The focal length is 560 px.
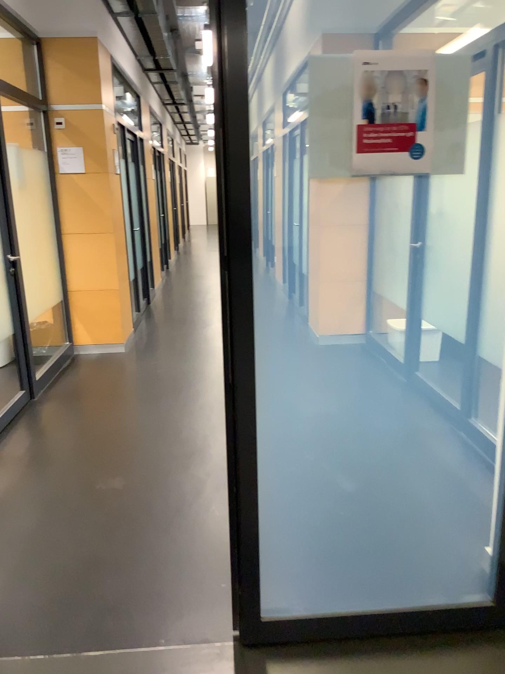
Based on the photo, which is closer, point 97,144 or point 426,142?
point 426,142

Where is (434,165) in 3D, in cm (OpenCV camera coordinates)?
(47, -42, 143)

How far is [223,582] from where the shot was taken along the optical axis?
208 centimetres

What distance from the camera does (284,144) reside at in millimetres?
1421

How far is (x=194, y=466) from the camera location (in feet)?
9.71

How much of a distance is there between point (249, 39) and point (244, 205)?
0.39m

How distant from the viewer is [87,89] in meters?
4.61

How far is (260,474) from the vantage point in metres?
1.62

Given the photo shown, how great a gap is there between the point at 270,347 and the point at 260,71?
71 cm

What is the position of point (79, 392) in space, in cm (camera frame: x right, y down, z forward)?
(-126, 46, 408)

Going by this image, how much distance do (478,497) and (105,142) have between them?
13.3ft

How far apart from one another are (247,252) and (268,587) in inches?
40.6

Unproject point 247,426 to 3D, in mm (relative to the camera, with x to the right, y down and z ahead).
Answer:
(-12, 275, 1581)

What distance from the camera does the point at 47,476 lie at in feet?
9.47

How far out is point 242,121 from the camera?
4.56ft

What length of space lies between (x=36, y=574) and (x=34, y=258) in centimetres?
235

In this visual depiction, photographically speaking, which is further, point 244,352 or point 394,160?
point 244,352

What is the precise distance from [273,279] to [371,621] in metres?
1.16

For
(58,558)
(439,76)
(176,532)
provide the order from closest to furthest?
(439,76) < (58,558) < (176,532)

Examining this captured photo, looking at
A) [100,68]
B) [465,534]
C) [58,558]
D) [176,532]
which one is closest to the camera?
[465,534]

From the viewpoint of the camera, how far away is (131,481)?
281 cm

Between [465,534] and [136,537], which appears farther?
[136,537]

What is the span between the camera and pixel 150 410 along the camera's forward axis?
3.71m
